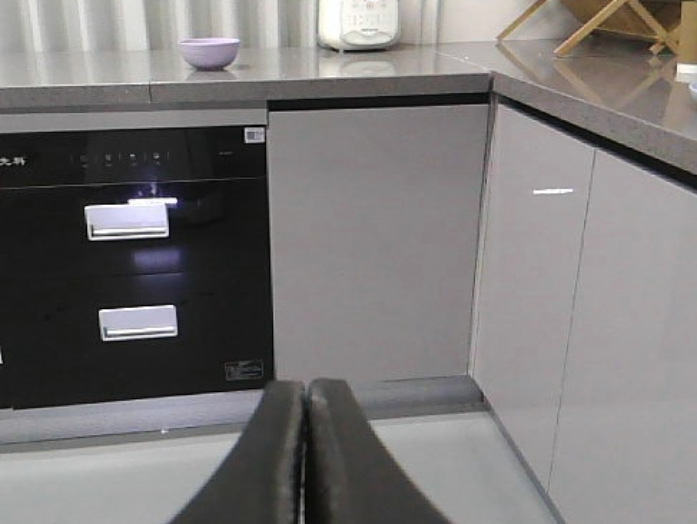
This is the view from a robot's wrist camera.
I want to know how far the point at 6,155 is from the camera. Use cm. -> 135.3cm or so.
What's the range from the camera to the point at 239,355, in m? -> The depth is 1.610m.
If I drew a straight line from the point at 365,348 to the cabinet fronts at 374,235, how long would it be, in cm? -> Somewhere around 28.4cm.
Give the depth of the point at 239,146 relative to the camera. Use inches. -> Around 56.1in.
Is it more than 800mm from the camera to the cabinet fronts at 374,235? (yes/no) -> Yes
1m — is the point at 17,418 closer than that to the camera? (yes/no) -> No
